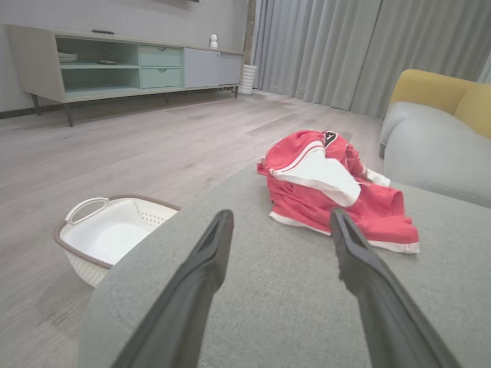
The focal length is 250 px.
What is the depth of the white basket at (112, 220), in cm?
62.0
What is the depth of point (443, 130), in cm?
124.0
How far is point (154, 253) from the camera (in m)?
0.272
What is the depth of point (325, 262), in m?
0.276
